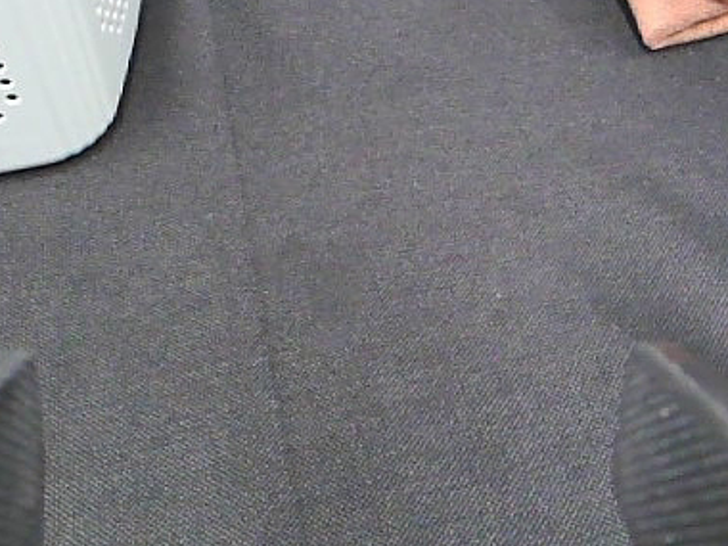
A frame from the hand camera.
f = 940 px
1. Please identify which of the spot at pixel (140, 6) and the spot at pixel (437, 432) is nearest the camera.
the spot at pixel (437, 432)
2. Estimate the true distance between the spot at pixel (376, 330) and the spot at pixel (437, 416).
roughly 1.8 in
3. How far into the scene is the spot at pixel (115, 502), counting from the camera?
roughly 14.3 in
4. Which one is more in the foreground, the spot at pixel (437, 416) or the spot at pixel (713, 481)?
the spot at pixel (713, 481)
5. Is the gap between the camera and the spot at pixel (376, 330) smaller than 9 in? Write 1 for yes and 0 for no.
0
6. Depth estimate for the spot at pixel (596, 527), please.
roughly 14.1 in
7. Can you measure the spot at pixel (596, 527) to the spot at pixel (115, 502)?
roughly 6.9 in
